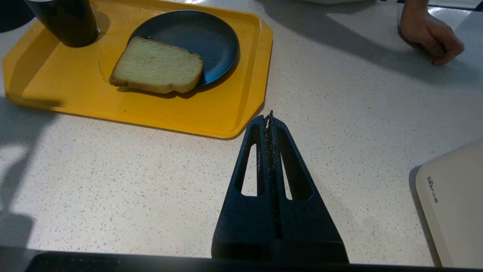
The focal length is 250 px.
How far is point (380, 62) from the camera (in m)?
0.47
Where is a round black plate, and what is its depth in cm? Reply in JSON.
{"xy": [193, 30], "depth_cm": 47.9}
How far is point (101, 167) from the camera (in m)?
0.35
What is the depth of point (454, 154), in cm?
28.5
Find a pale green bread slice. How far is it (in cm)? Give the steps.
Location: (156, 67)
Edges: (119, 59), (200, 78)
Apparent size = √((200 − 119)² + (78 − 59)²) = 83 px
Actual size ≈ 13.9 cm
Depth = focal length × actual size ÷ apparent size = 250 × 13.9 ÷ 83 = 41.9 cm
